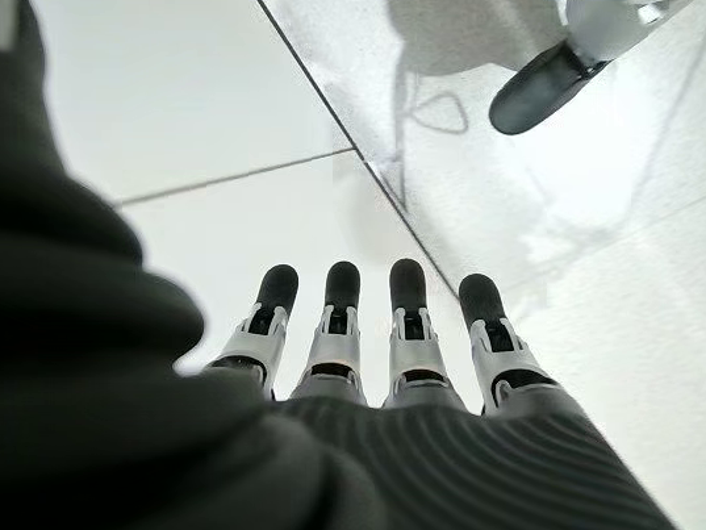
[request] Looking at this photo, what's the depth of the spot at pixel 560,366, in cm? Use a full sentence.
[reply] From where the picture was taken, the spot at pixel 560,366 is about 57 centimetres away.
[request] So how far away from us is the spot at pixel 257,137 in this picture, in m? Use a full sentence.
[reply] The depth of the spot at pixel 257,137 is 0.33 metres.
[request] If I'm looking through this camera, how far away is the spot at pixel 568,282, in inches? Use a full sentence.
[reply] The range from the camera to the spot at pixel 568,282 is 21 inches.
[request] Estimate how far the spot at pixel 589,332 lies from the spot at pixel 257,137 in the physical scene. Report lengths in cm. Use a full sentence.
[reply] From the spot at pixel 257,137 to the spot at pixel 589,332 it is 51 centimetres.
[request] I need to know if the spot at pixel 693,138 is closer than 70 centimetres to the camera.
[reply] Yes.
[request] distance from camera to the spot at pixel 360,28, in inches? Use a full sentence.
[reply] The spot at pixel 360,28 has a depth from the camera of 21 inches.
